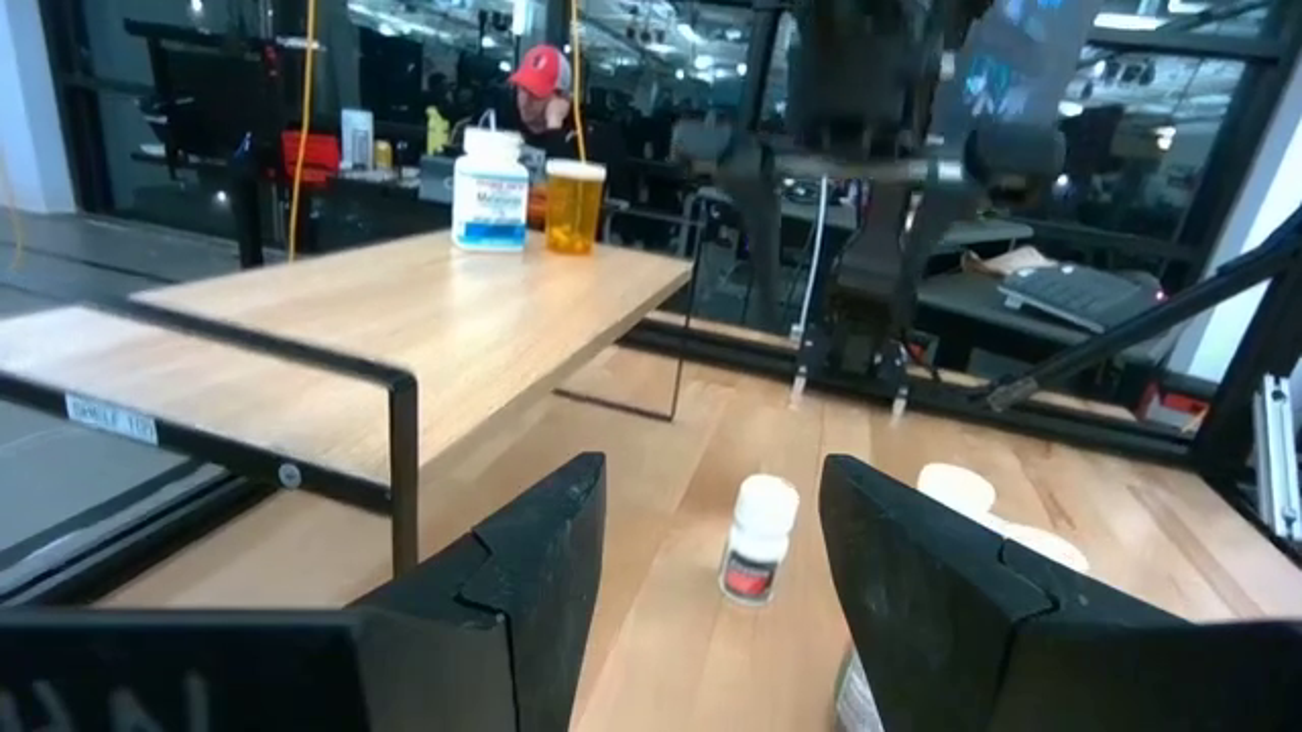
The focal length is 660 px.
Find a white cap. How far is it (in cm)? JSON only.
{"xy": [765, 499], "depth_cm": 36.4}
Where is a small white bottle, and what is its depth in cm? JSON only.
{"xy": [491, 175], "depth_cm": 47.3}
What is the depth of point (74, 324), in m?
0.257
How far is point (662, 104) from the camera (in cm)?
304.8
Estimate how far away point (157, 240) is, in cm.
337.7
